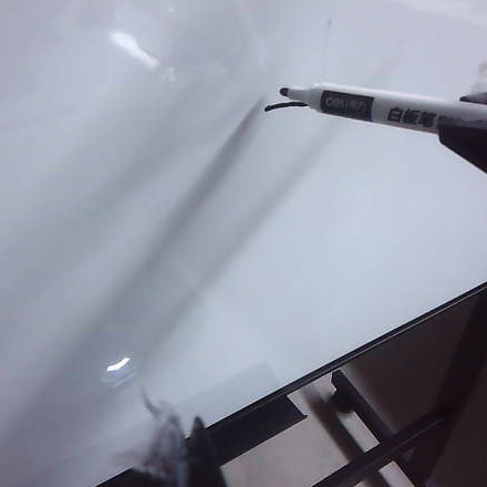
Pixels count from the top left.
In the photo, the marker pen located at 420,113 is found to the right of the gripper.
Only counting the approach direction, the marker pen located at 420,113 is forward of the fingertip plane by 156 mm.
